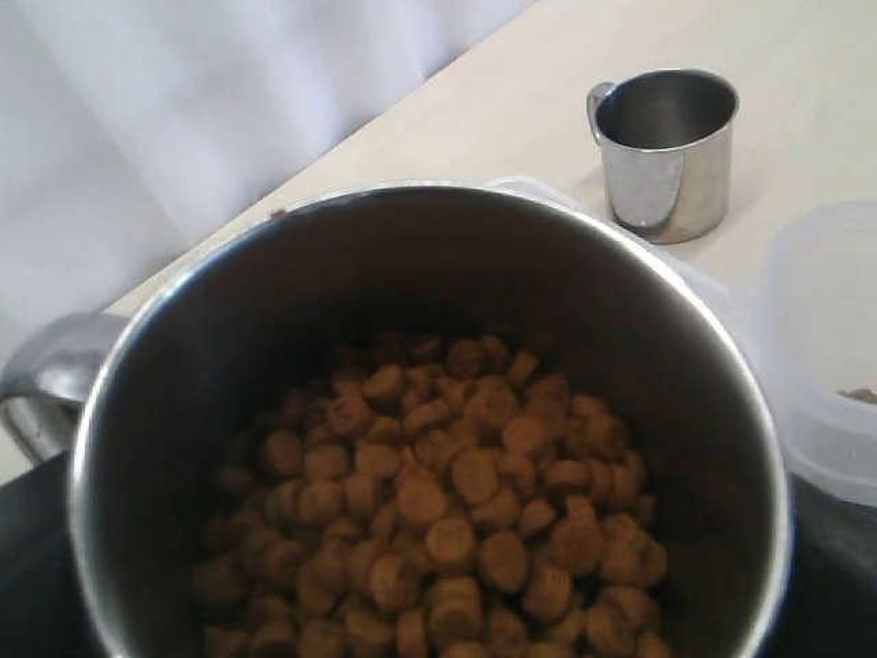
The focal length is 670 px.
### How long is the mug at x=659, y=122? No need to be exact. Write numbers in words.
four inches

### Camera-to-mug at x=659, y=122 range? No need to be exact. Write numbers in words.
seventeen inches

